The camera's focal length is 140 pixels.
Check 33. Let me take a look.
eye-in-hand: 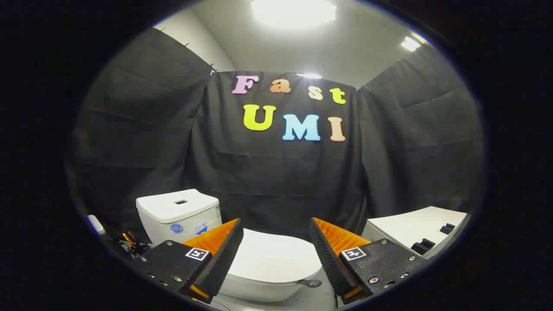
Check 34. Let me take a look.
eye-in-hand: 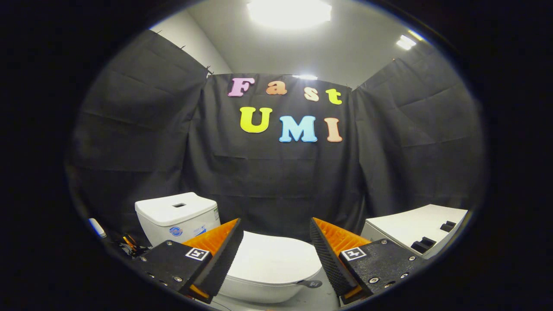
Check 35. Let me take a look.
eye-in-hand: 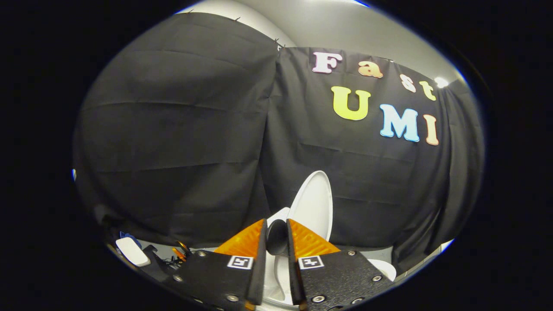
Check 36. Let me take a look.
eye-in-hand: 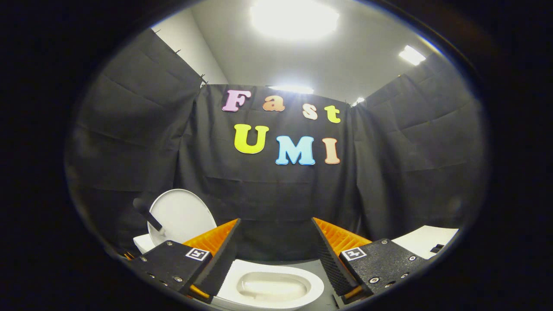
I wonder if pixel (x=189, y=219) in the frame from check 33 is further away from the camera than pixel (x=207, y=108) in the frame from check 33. no
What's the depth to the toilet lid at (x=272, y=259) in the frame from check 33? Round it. It's roughly 36 cm from the lens.
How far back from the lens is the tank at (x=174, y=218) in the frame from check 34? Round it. Around 32 cm.
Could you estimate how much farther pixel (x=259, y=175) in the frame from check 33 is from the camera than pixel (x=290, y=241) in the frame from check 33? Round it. 74 cm, approximately.
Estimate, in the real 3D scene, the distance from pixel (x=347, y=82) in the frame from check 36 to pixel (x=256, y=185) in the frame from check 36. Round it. Estimated: 320 cm.
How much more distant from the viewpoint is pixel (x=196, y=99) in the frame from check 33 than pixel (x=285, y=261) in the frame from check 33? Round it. by 85 cm
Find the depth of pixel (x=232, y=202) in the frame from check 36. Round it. Somewhere near 109 cm.
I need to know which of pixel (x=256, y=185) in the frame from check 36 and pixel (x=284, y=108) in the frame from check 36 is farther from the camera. pixel (x=284, y=108) in the frame from check 36
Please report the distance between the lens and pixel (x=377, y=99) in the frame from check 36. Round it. It's about 113 cm away.
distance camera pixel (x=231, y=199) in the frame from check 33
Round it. 115 cm, roughly.
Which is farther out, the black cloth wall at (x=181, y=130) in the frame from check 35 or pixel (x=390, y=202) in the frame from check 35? Pixel (x=390, y=202) in the frame from check 35 is farther.
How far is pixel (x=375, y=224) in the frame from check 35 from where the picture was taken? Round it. It's roughly 85 cm from the lens.
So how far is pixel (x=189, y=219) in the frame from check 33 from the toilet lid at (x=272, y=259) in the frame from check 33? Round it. Roughly 32 cm.
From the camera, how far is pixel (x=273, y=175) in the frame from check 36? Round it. It's 122 cm away.
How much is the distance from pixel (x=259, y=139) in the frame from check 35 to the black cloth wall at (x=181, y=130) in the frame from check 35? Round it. 58 cm
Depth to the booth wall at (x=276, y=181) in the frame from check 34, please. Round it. Looks like 122 cm.
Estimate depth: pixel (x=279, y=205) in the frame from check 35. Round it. 112 cm, roughly.
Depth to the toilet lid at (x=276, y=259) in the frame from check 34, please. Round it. Looks like 37 cm.
